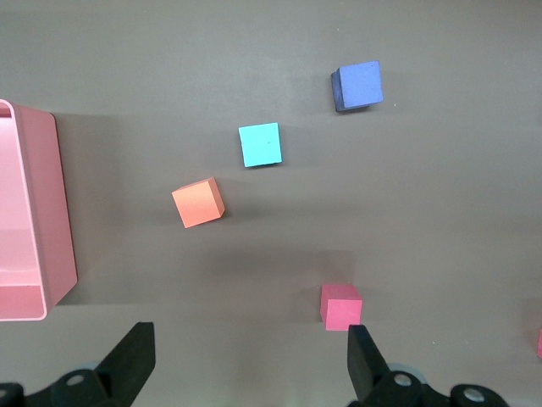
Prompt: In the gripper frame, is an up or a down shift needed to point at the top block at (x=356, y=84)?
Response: Up.

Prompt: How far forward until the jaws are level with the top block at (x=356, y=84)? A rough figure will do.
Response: 33 centimeters.

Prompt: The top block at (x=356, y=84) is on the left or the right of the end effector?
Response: Right.

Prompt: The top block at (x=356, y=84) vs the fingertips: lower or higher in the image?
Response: Higher.

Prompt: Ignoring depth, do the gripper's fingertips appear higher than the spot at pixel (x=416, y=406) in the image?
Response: Yes.

